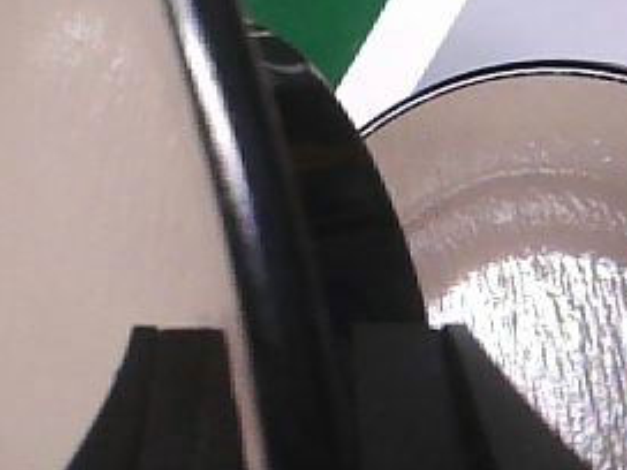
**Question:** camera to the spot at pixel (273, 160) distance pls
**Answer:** 0.104 meters

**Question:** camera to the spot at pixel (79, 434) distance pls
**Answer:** 0.196 meters

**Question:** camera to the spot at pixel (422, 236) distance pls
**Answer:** 0.346 meters

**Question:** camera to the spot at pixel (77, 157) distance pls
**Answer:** 0.181 meters

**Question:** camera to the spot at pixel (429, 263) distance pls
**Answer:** 0.344 meters

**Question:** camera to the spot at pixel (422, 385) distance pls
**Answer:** 0.099 meters

